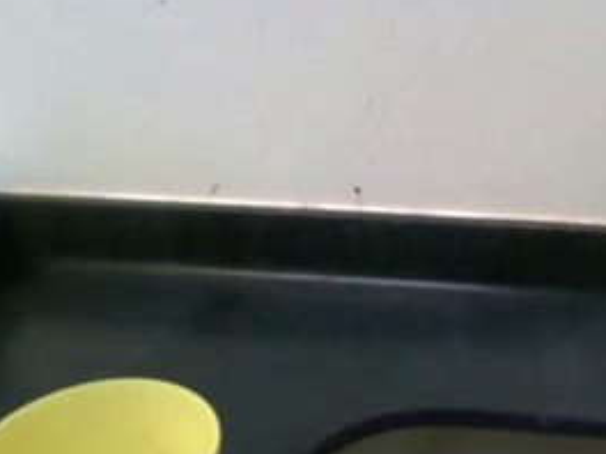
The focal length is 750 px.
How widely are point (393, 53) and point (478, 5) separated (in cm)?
5.7

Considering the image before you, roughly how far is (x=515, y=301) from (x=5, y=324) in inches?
12.50

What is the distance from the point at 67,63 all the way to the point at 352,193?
20.1cm

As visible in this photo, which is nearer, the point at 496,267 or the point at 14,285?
the point at 496,267

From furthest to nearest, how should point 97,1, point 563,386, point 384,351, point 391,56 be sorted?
point 97,1
point 391,56
point 384,351
point 563,386

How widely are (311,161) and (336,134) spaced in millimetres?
26

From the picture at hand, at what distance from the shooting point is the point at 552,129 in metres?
0.448

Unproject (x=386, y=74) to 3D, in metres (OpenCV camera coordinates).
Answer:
(0.052, -0.092, 0.462)

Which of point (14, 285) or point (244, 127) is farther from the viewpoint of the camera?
point (14, 285)

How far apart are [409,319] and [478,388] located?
7.9cm

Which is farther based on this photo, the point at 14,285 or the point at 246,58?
the point at 14,285

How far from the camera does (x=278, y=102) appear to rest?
0.487 m

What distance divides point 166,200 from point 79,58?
10.4 cm

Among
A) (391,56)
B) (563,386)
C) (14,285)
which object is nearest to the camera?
(563,386)

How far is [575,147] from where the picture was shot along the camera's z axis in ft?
1.472

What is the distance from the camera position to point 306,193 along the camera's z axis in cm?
50.7

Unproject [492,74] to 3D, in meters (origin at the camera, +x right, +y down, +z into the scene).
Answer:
(0.113, -0.090, 0.445)

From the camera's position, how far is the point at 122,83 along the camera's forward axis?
1.675ft

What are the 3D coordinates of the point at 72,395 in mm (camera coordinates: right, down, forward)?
(-77, 58, 262)

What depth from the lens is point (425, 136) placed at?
47.0 cm

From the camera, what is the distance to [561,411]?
36.0 centimetres

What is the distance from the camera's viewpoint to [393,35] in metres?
0.452

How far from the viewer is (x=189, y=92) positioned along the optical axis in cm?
50.0
